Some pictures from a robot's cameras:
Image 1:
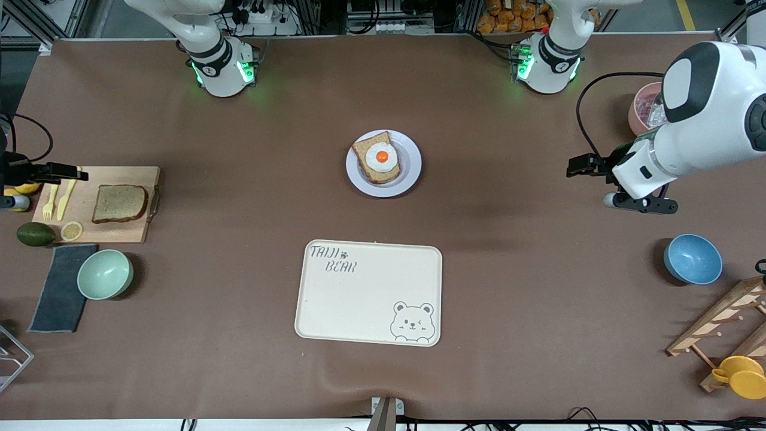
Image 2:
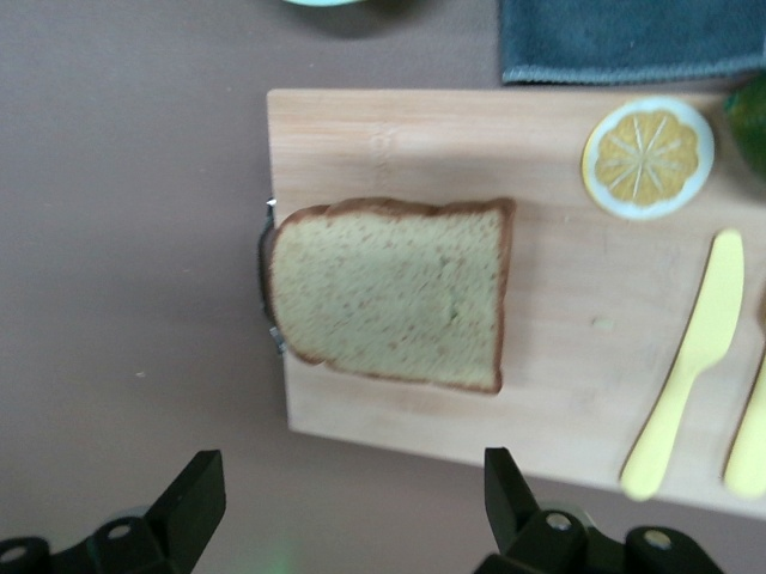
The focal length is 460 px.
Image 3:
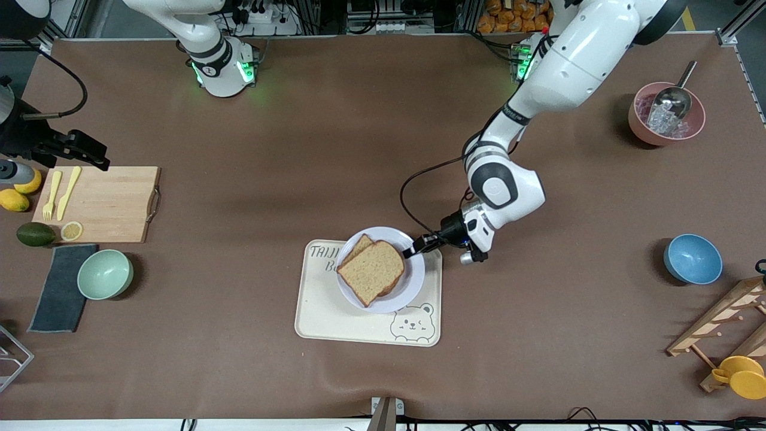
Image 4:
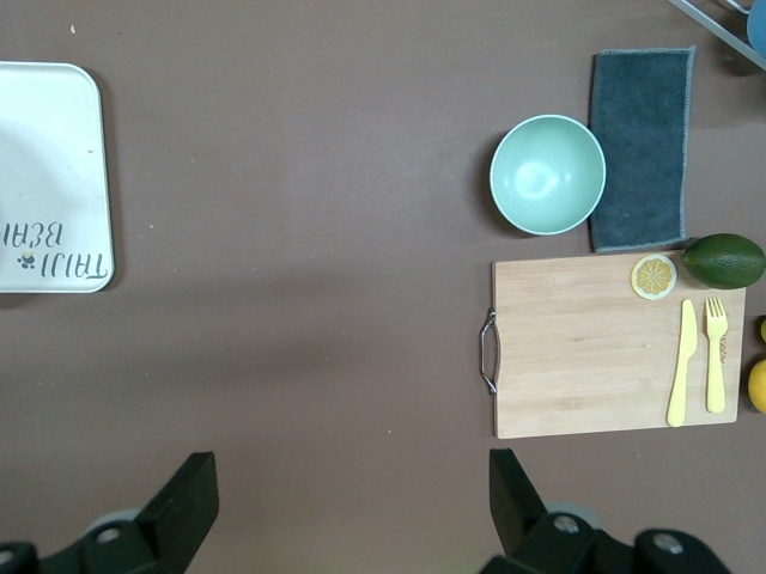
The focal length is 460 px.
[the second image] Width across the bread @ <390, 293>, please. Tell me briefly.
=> It's about 5.6 inches across.
